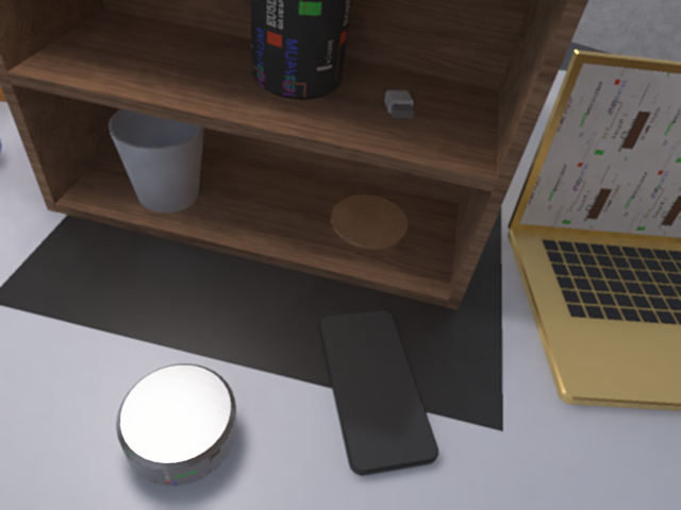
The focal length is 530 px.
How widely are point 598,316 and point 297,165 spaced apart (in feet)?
1.231

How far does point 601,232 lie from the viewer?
2.012ft

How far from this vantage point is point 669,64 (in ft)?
1.608

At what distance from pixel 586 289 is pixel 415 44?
30.8 cm

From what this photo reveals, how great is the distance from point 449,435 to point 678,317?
11.38 inches

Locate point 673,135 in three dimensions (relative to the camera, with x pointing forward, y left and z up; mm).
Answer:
(535, -339, 122)

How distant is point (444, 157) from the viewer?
0.431 metres

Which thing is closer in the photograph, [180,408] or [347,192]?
[180,408]

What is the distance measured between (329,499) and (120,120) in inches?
16.12

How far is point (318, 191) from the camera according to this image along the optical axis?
619 mm

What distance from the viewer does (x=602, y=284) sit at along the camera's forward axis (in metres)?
0.559

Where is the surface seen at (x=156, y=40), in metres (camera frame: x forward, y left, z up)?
(0.522, 0.183, 0.213)

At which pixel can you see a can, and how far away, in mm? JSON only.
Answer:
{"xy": [178, 424], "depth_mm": 378}

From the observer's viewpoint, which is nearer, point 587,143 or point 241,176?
point 587,143

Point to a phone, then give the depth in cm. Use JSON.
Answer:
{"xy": [376, 394], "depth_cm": 44.1}

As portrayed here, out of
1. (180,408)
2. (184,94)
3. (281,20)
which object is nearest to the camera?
(180,408)

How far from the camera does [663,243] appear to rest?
620mm

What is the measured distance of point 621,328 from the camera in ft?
1.703

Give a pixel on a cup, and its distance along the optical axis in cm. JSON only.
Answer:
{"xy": [162, 167], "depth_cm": 51.2}

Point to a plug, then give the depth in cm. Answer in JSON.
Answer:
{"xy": [399, 103], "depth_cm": 46.5}

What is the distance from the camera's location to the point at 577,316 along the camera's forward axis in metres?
0.523
